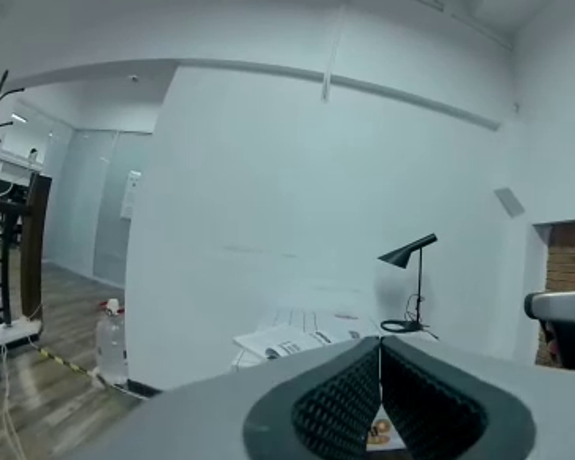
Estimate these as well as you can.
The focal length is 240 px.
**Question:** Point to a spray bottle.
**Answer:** This photo doesn't show any spray bottle.

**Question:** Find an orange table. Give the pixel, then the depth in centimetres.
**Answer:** This photo doesn't show any orange table.

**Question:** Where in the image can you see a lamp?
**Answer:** (409, 252)

